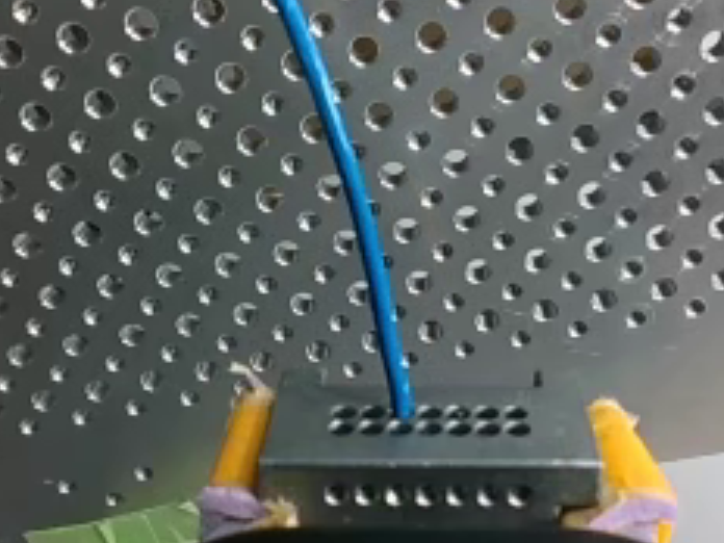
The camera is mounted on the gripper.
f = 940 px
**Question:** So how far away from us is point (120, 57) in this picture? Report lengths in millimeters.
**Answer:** 280 mm

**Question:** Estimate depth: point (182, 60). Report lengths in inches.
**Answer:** 10.9 in

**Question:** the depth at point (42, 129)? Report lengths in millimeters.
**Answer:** 290 mm

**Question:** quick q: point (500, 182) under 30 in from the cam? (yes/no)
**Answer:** yes

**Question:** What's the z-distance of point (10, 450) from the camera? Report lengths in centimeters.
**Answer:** 35.4 cm

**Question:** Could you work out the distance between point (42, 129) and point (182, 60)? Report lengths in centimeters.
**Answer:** 4.9 cm

